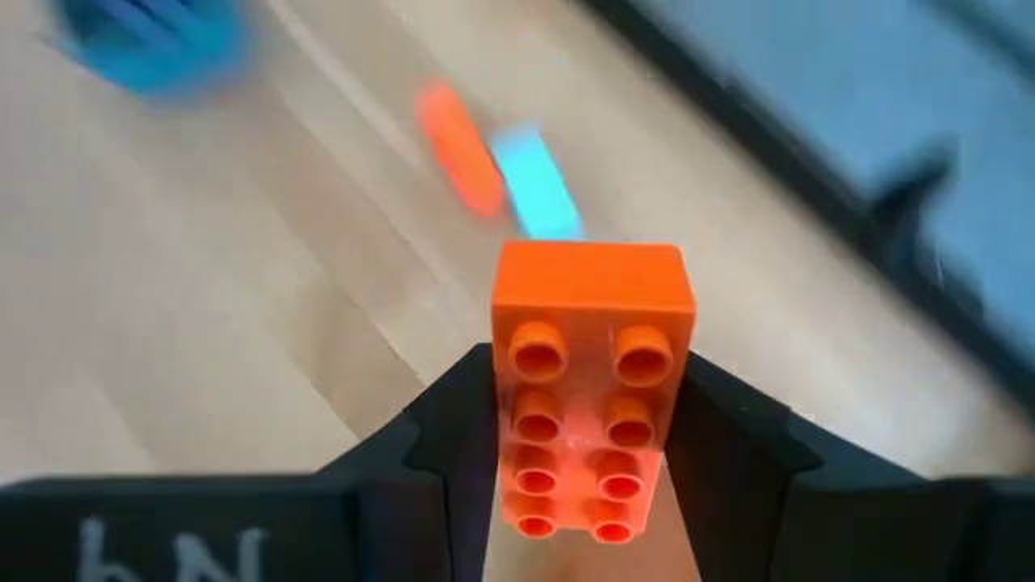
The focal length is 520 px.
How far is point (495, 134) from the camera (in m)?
0.339
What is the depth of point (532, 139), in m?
0.305
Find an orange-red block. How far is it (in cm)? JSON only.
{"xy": [594, 307], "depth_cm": 7.8}
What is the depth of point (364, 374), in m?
0.301
